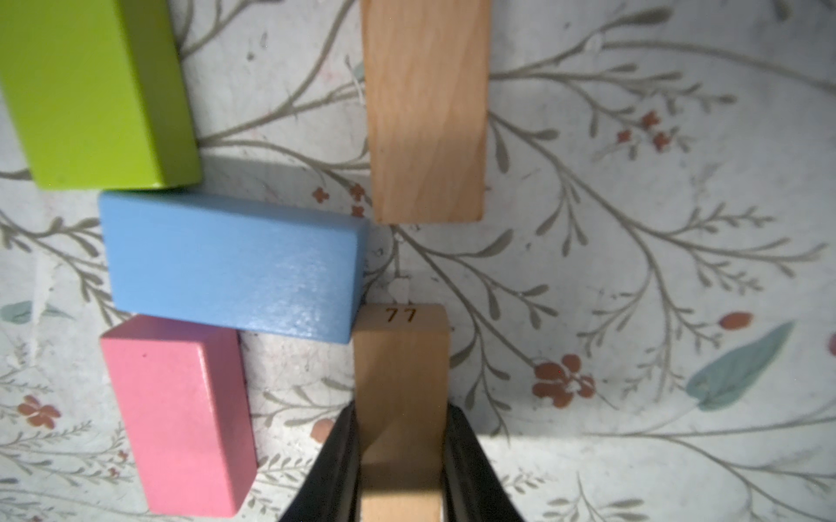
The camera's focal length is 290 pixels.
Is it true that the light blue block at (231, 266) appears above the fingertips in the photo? yes
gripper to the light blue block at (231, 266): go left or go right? left
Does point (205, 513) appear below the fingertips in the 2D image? yes
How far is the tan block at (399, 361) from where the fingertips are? 32 millimetres
